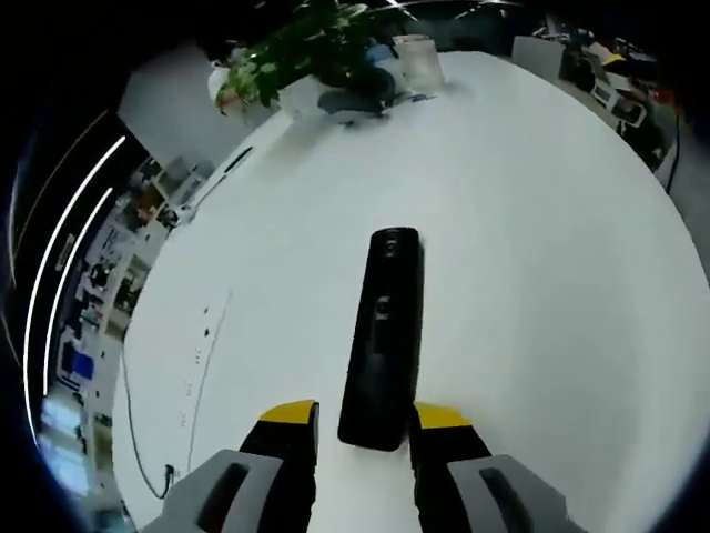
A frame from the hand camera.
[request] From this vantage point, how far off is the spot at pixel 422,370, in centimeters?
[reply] The spot at pixel 422,370 sits about 13.7 centimeters away.
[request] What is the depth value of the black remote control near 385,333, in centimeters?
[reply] The camera is 14.1 centimeters from the black remote control near 385,333.
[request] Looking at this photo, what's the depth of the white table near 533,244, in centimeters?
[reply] The camera is 14.6 centimeters from the white table near 533,244.
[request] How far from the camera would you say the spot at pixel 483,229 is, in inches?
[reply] The camera is 6.6 inches from the spot at pixel 483,229.
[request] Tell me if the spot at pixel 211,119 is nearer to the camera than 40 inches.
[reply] No.
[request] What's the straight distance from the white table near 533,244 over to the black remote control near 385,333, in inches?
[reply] About 5.2 inches apart.
